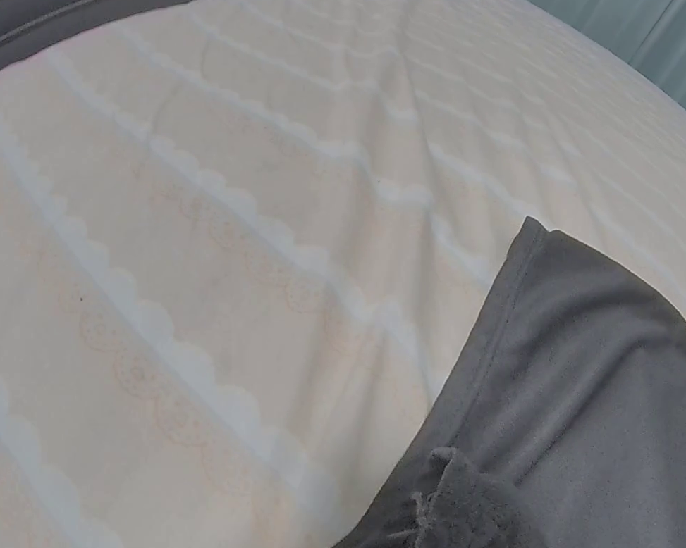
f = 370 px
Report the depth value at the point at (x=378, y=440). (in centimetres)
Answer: 13.9
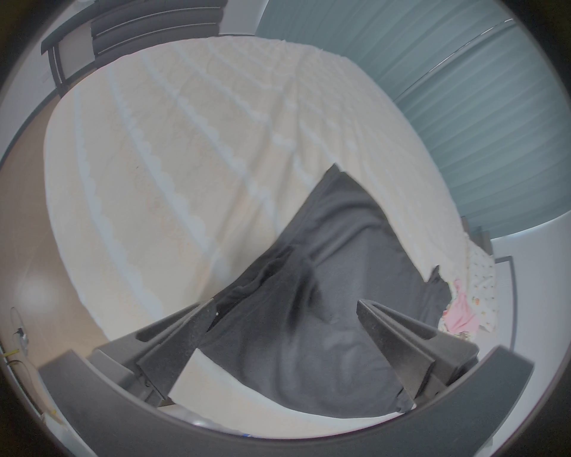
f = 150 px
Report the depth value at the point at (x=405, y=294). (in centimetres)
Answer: 24.5
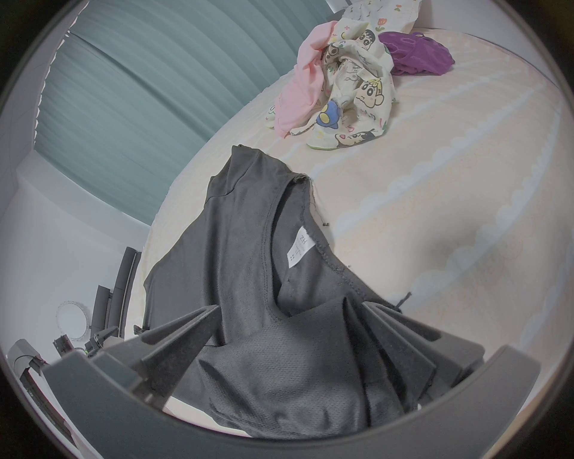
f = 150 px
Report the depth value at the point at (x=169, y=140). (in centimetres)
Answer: 118.7
